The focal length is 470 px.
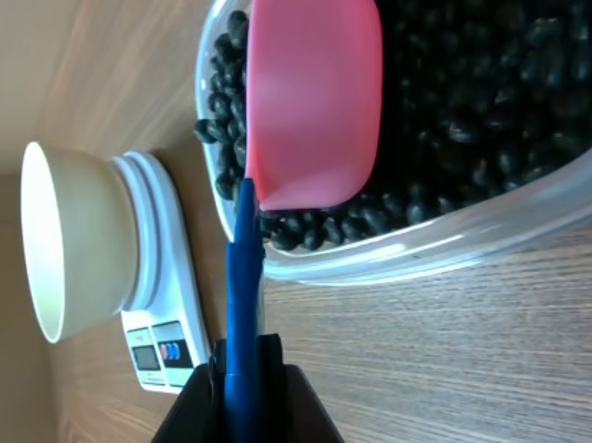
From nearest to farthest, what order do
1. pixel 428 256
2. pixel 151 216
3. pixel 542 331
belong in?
pixel 428 256 < pixel 542 331 < pixel 151 216

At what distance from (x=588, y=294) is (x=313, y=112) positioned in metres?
0.110

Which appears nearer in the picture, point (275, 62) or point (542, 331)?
point (275, 62)

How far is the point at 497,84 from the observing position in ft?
0.466

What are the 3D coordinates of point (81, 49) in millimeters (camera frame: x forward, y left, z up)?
(575, 278, 223)

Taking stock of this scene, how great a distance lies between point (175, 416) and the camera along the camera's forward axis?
69mm

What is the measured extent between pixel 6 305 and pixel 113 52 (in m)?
0.764

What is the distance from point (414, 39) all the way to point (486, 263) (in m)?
0.088

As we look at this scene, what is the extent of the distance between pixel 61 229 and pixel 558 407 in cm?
29.1

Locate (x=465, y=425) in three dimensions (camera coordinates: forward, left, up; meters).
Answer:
(0.198, -0.069, -0.083)

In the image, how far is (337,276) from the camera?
0.147 metres

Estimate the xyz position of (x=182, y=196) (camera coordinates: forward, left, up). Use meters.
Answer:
(0.382, 0.096, 0.021)

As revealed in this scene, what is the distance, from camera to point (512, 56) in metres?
0.138

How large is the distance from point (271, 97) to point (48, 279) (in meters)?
0.396

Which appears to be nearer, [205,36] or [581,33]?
[581,33]

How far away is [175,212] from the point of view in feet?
1.204

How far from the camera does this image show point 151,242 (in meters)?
0.357

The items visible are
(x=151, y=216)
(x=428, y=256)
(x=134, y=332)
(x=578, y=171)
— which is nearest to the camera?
(x=578, y=171)

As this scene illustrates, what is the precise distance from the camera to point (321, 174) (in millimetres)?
131

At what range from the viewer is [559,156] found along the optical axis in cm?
12.5

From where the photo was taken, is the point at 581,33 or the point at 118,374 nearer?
the point at 581,33

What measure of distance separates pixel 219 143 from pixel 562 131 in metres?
0.115

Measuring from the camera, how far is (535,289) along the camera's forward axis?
172 millimetres
